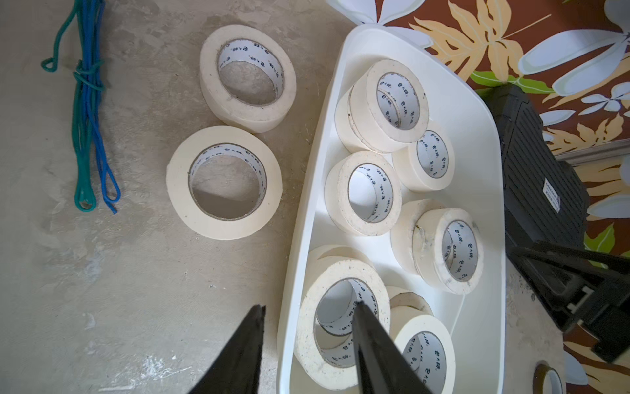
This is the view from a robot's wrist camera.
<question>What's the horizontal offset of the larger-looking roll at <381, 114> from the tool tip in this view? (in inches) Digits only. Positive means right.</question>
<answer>3.6</answer>
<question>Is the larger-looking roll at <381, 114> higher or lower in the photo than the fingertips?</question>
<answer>higher</answer>
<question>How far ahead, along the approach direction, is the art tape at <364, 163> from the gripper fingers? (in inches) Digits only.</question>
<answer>9.3</answer>
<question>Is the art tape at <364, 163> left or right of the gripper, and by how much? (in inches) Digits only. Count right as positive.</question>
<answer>2.9</answer>
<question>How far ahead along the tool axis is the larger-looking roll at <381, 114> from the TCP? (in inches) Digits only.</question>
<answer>9.5</answer>
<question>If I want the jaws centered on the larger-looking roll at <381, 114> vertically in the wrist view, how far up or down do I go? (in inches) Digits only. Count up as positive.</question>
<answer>1.7</answer>
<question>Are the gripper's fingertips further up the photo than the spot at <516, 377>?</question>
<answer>yes</answer>
